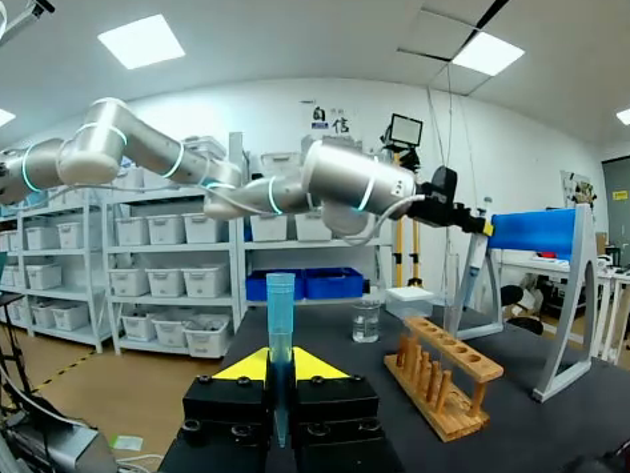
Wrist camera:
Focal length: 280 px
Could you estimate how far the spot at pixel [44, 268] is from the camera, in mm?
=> 1846mm
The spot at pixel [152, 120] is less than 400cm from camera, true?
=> yes
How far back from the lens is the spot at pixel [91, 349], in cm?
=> 184cm
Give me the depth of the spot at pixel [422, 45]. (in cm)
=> 198cm
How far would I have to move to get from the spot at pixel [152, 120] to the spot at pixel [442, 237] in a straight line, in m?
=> 3.25m
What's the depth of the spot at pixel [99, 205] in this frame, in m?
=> 2.02m
